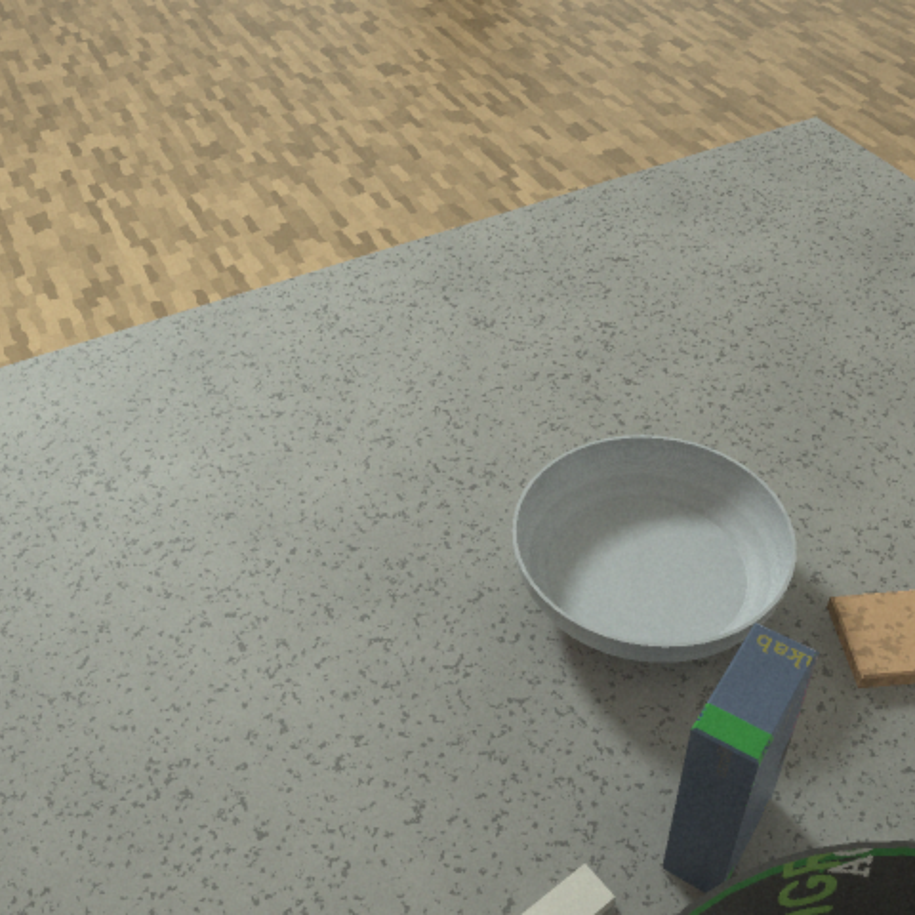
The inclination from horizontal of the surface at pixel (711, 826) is 90 deg.
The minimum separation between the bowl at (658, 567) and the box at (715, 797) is 0.028 m.
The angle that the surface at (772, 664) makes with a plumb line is 90 deg.
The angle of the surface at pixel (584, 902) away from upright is 90 deg.
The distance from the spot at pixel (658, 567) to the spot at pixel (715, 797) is 0.121 m.
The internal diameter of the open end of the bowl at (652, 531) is 0.092 m.
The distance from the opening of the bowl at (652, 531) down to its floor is 0.021 m.
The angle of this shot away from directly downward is 45 deg.
